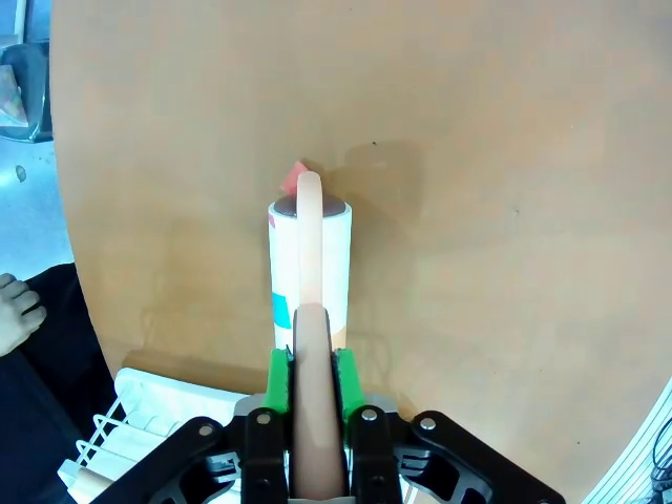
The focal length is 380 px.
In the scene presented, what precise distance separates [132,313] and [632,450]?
58.1 cm

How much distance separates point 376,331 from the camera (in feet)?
0.949

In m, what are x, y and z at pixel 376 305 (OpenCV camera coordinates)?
(0.030, 0.034, 0.279)

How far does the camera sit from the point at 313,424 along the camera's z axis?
0.104 m

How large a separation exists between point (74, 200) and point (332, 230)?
0.831 feet

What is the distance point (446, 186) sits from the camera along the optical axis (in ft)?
0.759

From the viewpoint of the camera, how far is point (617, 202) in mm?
209

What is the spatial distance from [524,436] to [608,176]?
257 millimetres

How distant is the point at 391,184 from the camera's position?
0.238m

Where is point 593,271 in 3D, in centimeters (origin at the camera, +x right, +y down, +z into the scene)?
(18.8, 0.9, 23.4)

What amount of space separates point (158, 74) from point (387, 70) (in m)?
0.160

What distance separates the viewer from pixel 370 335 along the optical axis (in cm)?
29.2

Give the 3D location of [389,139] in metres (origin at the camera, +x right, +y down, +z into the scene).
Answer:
(0.032, -0.074, 0.225)

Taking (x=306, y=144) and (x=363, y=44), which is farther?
(x=306, y=144)

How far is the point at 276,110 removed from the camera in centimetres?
22.9

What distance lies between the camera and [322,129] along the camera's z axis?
0.753ft

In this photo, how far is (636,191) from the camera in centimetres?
20.2

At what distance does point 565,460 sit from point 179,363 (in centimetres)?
43.2

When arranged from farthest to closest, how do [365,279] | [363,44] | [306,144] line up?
[365,279]
[306,144]
[363,44]

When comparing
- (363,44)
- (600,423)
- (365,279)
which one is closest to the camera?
(363,44)

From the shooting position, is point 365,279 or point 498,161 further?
point 365,279

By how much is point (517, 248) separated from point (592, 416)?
0.217 metres

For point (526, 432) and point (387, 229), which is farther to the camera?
point (526, 432)
